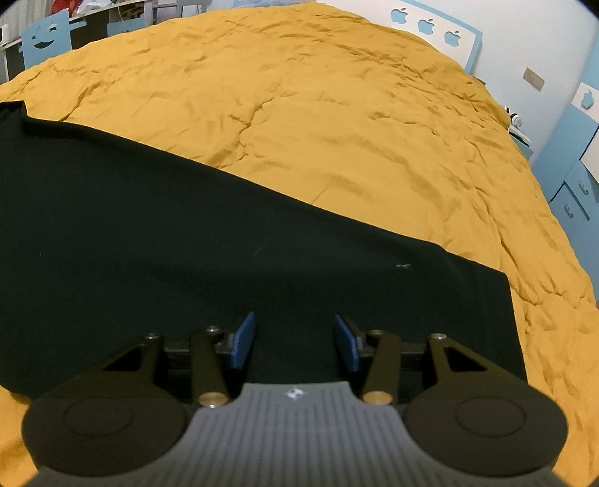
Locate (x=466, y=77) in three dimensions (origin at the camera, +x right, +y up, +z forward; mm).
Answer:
(736, 758, 892)

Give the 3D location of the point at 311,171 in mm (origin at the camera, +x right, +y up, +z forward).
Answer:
(13, 80, 278)

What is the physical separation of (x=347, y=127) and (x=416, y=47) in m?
1.031

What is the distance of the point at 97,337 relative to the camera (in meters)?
0.114

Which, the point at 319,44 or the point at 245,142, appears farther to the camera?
the point at 319,44

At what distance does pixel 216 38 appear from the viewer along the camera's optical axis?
2.347 ft

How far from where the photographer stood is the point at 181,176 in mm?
196

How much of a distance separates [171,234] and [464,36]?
1837 mm

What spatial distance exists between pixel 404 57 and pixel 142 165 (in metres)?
1.140

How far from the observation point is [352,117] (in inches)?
15.75

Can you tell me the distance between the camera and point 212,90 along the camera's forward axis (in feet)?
1.299

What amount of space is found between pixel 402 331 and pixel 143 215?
0.592 ft

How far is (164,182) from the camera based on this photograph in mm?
190

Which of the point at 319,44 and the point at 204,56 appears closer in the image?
the point at 204,56

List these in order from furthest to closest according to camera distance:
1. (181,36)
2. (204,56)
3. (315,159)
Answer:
(181,36) > (204,56) > (315,159)

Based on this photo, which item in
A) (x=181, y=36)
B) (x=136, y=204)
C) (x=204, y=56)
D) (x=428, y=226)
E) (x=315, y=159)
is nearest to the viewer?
(x=136, y=204)

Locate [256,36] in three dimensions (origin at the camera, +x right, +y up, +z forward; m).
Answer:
(-0.156, 0.776, 0.789)

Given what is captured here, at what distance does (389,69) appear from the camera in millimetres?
783

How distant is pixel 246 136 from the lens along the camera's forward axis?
30.8 cm

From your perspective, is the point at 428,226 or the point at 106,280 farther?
the point at 428,226

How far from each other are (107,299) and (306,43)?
1079 millimetres

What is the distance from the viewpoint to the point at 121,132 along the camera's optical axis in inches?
10.98

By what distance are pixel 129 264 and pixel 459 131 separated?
0.665 m
